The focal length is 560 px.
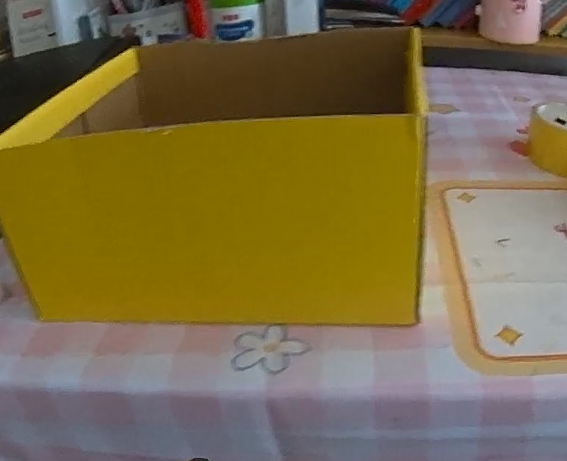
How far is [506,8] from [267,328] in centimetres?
59.7

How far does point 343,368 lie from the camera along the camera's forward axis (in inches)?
10.47

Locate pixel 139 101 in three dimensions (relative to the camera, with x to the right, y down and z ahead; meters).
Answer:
(-0.126, -0.112, 0.463)

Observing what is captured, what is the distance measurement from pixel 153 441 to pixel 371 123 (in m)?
0.201

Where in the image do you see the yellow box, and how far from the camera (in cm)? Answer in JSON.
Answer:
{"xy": [221, 215], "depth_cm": 26.8}

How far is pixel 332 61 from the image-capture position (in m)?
0.441

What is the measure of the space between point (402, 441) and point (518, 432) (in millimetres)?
59

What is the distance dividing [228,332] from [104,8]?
84.4 cm

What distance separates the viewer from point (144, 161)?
25.8cm

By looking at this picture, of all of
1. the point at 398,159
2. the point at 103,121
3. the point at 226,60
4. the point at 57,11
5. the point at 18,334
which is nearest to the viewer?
the point at 398,159

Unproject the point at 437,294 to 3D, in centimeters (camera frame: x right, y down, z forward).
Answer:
(8.7, 3.6, 30.7)

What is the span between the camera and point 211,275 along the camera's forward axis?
0.289m

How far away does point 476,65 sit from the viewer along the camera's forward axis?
2.502 ft

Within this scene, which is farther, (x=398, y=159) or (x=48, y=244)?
(x=48, y=244)

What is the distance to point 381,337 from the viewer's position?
11.12 inches

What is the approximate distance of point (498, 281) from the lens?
0.310m

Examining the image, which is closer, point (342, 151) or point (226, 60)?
point (342, 151)

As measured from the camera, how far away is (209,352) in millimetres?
289
